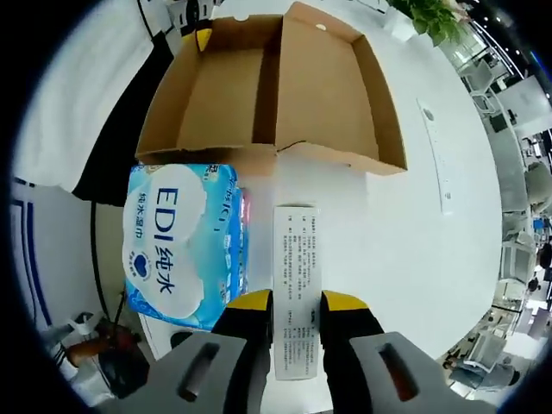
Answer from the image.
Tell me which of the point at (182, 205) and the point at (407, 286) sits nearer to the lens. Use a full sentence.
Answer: Comparing how far the point at (182, 205) and the point at (407, 286) are from the camera, the nearer is the point at (182, 205).
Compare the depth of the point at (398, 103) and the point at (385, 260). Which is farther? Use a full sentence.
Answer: Between the point at (398, 103) and the point at (385, 260), the object deeper in the scene is the point at (398, 103).
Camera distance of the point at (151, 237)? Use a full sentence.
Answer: From the viewpoint of this photo, the point at (151, 237) is 9.9 cm away.
